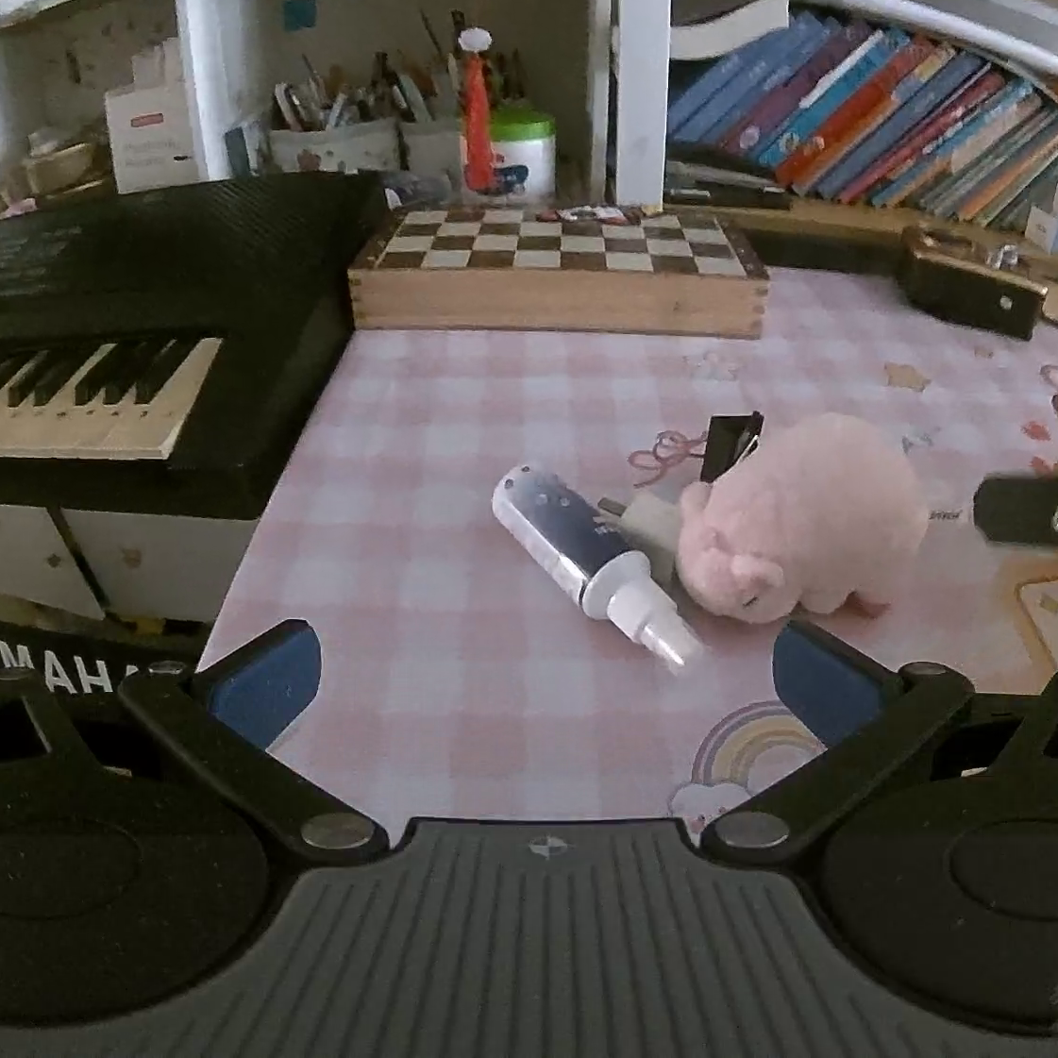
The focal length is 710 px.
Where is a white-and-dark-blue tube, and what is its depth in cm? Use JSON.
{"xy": [584, 562], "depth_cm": 27.7}
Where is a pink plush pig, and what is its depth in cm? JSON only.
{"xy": [797, 535], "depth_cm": 25.3}
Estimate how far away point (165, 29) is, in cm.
70.3
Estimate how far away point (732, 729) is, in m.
0.246
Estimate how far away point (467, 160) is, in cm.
57.4
